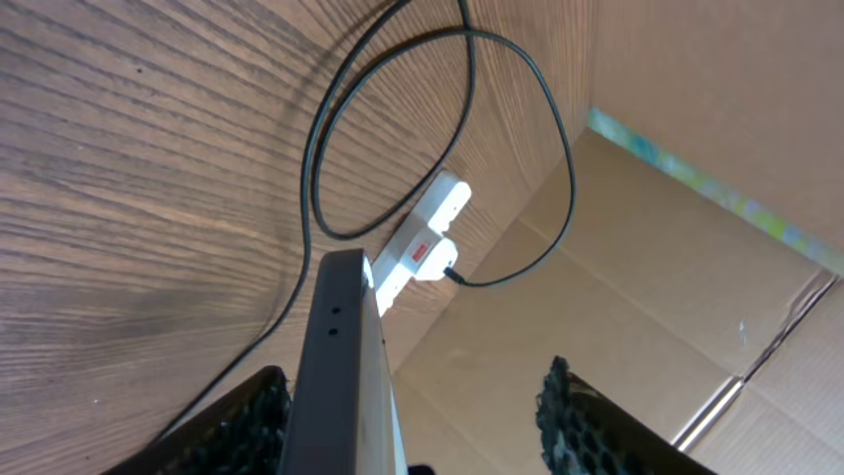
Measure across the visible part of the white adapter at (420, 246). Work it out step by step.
Real size ≈ 6.3 cm
Opposite edges: (397, 229), (446, 266)
Size in the image = √((446 - 397)² + (266 - 229)²) = 61 px
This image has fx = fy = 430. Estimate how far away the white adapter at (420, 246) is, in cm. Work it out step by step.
Distance = focal length · real size / size in the image = 430 · 6.3 / 61 = 44.4 cm
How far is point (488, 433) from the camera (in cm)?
76.1
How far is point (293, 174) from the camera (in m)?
0.275
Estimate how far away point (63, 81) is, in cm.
15.3
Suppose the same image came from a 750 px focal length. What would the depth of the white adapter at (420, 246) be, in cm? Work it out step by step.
Distance = focal length · real size / size in the image = 750 · 6.3 / 61 = 77.5 cm
